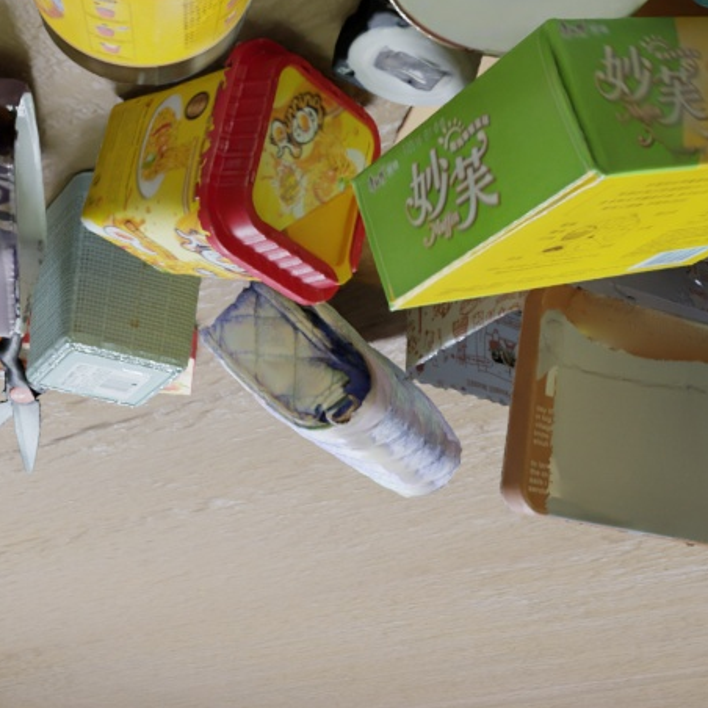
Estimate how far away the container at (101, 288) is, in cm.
87.0
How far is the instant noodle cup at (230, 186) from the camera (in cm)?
75.2
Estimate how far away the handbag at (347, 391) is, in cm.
95.4
